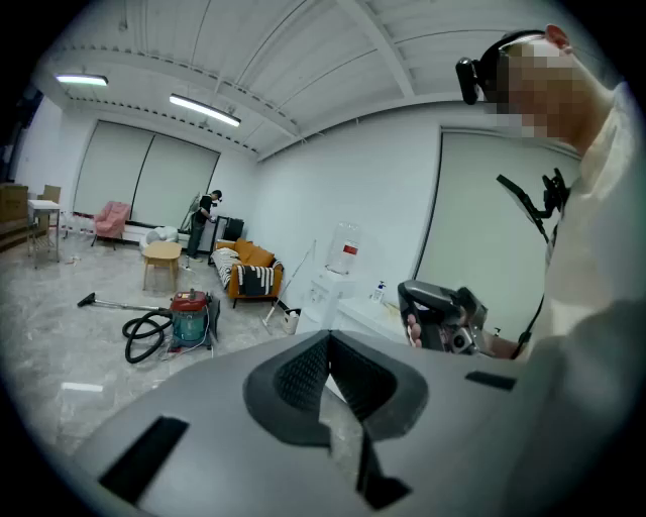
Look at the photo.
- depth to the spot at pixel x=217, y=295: 1841 mm
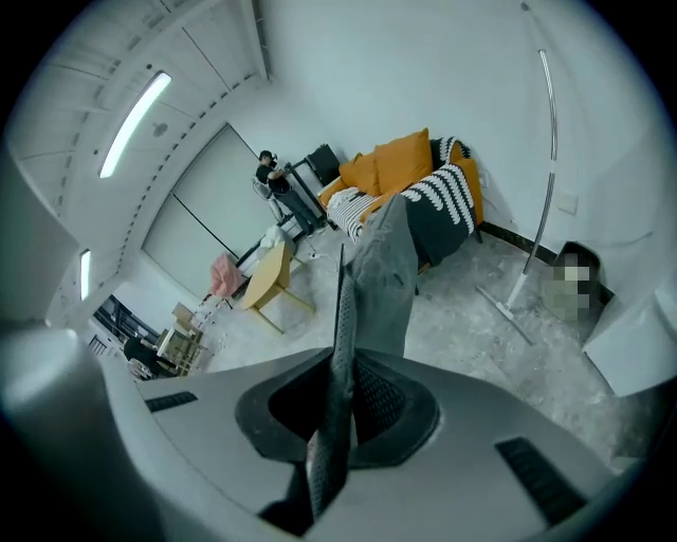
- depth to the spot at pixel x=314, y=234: 2638 mm
